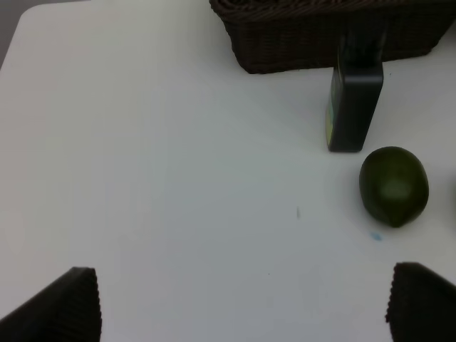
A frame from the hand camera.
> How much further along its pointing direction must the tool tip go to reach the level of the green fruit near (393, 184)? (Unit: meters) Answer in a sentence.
In the pointing direction, the distance still to close between the jaws and the green fruit near (393, 184) is 0.232 meters.
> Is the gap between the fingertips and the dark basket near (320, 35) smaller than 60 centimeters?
Yes
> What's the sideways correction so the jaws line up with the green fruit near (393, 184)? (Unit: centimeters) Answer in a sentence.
Lining my fingers up with the green fruit near (393, 184) takes a sideways move of 13.5 centimeters to the right.
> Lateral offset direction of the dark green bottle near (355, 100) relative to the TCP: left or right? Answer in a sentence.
To bring the tool in line with the dark green bottle near (355, 100), nudge it right.
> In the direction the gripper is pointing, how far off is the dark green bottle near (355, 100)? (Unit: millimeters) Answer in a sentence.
The gripper's remaining advance to be level with the dark green bottle near (355, 100) is 273 millimeters.
